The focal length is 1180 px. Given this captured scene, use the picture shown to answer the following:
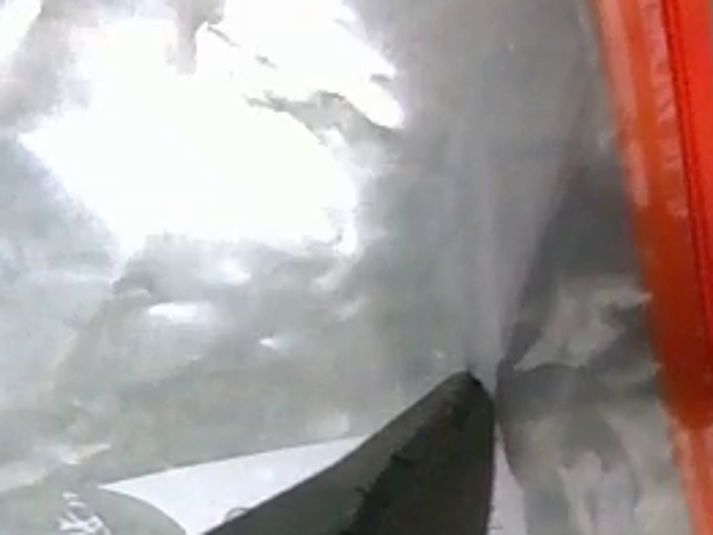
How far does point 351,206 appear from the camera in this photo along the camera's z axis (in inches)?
5.57

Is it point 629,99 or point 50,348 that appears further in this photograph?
point 50,348

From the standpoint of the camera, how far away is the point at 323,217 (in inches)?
5.64

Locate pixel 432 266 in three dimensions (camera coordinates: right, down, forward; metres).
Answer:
(0.010, 0.000, 0.144)

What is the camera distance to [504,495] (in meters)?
0.16

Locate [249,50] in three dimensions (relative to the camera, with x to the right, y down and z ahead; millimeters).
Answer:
(-11, -23, 133)

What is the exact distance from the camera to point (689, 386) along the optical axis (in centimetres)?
14.5

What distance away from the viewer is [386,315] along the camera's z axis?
14.9 centimetres

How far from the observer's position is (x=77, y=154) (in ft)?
0.48

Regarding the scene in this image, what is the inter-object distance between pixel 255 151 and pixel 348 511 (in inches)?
2.10

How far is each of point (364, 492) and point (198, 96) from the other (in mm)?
54

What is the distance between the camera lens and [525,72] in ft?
0.42

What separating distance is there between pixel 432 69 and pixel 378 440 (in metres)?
0.04

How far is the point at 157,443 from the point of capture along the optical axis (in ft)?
0.55

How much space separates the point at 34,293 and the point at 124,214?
1.8cm

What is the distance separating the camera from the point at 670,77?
0.12 metres

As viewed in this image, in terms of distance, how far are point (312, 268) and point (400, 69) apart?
0.095ft

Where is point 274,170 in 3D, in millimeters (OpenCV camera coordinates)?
(-8, -11, 141)

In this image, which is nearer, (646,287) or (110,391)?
(646,287)

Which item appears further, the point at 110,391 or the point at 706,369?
the point at 110,391
